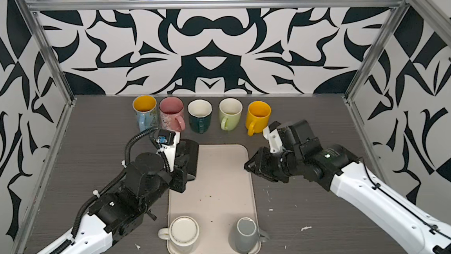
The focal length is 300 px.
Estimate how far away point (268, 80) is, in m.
1.220
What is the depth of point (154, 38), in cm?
107.9
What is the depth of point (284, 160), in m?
0.669
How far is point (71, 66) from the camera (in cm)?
115.1
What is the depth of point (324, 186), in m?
0.572
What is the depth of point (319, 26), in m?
1.036
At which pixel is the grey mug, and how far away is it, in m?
(248, 234), 0.776 m
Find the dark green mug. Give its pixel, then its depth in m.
(199, 111), 1.089 m
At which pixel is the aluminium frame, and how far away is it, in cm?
(36, 3), 95.3 cm
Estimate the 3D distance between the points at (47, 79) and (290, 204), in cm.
99.1
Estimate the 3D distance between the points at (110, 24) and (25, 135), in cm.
46.9
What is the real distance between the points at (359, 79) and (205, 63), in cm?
61.6
